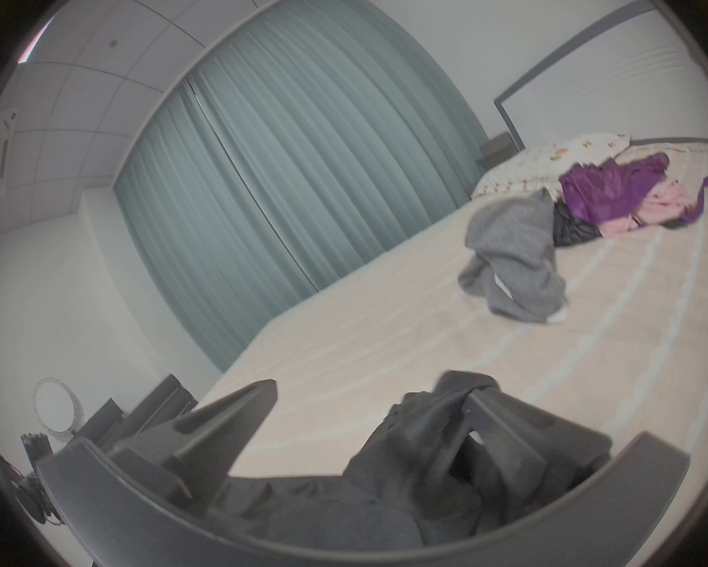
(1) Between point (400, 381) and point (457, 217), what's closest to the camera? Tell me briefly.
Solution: Point (400, 381), it seems.
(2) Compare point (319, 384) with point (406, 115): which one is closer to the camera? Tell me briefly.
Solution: Point (319, 384), it seems.
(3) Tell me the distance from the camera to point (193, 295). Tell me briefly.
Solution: 171.1 cm.
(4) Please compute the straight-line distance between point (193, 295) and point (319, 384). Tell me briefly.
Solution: Somewhere around 205.5 cm.
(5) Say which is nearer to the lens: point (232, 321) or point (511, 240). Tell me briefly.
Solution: Point (511, 240), by the look of it.
